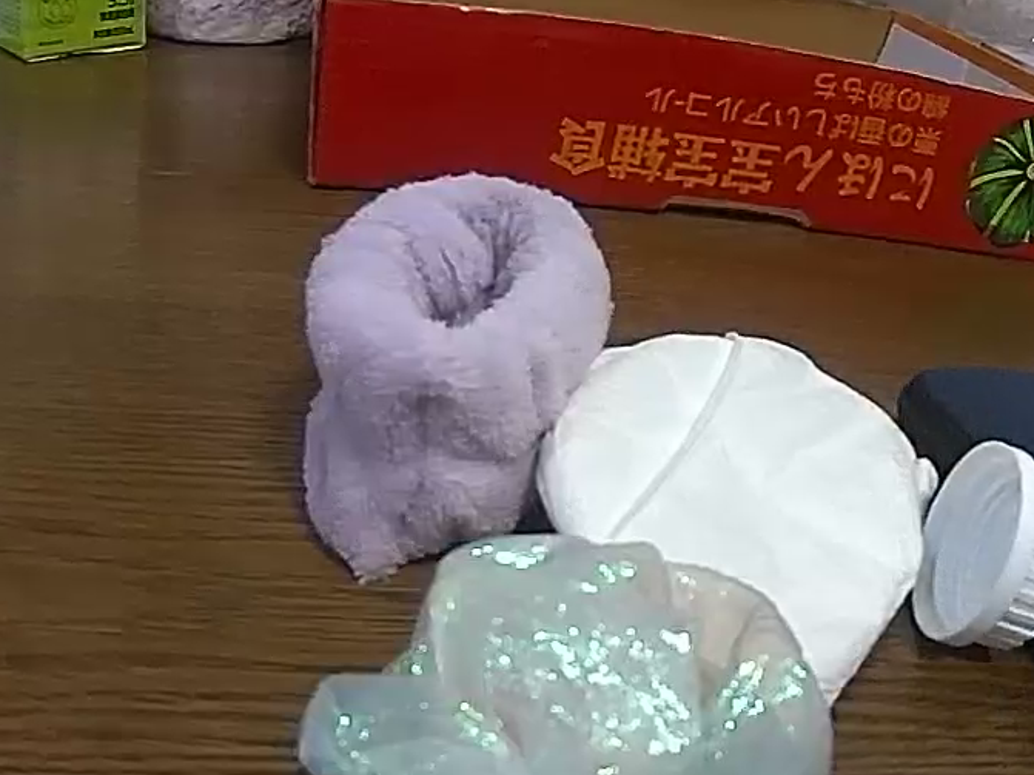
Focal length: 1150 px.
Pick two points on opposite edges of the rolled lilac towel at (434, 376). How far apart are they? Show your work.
Actual span ~ 5.0 cm
Edges: (314, 374), (583, 379)
Span in pixels = sqrt((583 - 314)**2 + (379 - 374)**2) = 269 px
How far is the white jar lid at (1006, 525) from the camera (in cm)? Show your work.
Actual span ~ 3.9 cm
Edges: (963, 648), (1031, 456)
Span in pixels = sqrt((1031 - 963)**2 + (648 - 456)**2) = 204 px
Distance from the camera = focal length * actual span / span in pixels = 1150 * 3.9 / 204 = 22.0 cm
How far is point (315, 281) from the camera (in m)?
0.20
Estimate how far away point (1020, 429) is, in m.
0.25
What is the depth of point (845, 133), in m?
0.42
